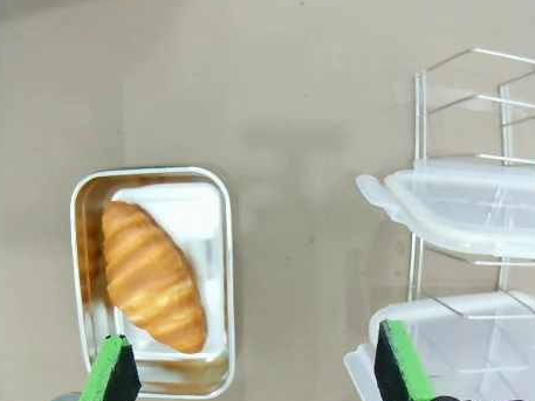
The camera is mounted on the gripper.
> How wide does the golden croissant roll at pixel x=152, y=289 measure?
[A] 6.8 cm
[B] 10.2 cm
A
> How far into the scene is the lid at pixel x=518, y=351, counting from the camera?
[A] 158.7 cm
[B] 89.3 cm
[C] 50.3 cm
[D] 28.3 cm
D
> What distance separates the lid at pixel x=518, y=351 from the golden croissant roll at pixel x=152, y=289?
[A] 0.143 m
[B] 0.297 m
B
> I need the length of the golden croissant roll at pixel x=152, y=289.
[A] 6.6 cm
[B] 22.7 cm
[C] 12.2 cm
C
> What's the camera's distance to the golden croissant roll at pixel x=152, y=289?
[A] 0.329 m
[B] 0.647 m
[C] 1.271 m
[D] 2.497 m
A
